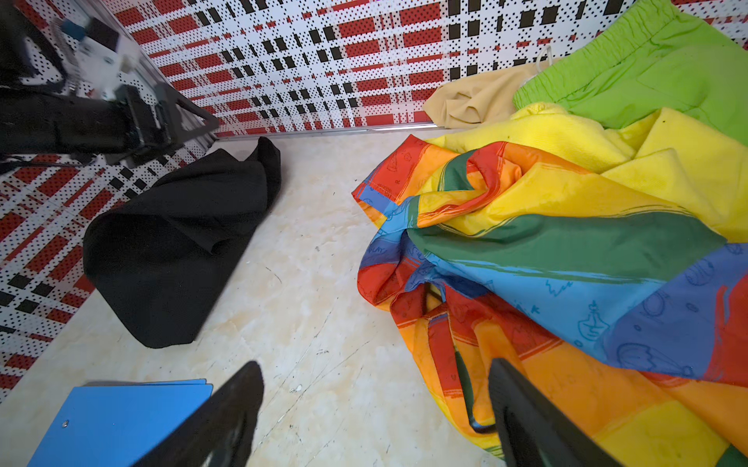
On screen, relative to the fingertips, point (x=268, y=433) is lower.
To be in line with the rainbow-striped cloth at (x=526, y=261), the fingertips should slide 4.2 inches to the right.
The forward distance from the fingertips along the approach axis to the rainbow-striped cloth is 3.6 inches.
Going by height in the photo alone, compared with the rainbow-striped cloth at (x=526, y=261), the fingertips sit lower.
